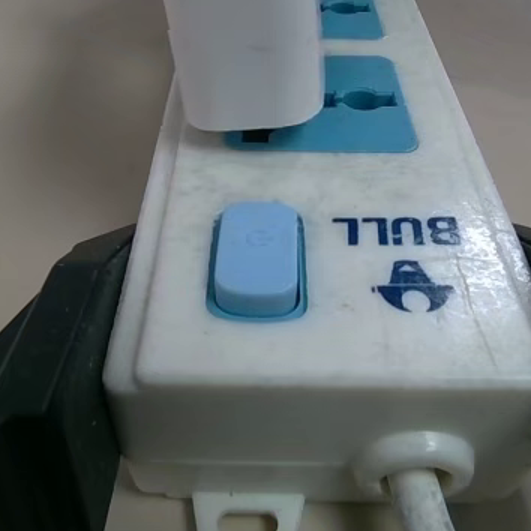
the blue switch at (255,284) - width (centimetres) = 1.2
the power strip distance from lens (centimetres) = 7.1
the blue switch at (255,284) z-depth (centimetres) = 7.5
